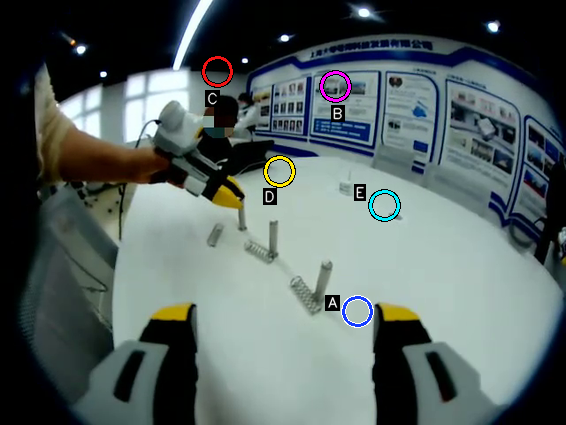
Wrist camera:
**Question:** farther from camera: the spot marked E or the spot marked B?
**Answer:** The spot marked B.

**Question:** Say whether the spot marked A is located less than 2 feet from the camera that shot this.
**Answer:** Yep.

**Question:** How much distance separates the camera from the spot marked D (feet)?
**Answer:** Around 2.4 feet.

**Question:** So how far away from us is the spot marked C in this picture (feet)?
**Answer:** Around 10.9 feet.

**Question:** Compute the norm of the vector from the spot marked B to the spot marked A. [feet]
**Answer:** Around 9.2 feet.

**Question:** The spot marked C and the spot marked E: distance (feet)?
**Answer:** Around 16.5 feet.

